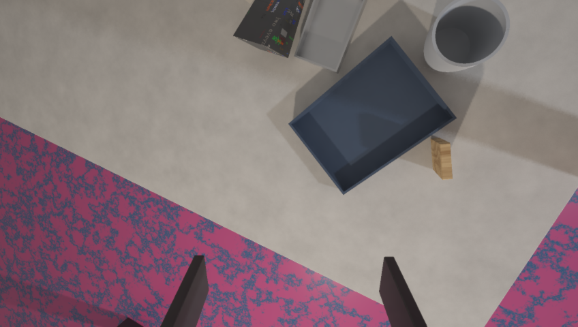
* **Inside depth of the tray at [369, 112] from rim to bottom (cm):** 2.2
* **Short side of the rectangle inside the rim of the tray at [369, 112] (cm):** 13.8
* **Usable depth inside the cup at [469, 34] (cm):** 9.9
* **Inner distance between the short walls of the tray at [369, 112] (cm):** 18.8
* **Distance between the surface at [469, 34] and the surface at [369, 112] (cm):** 16.2
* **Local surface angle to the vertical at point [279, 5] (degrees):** 58
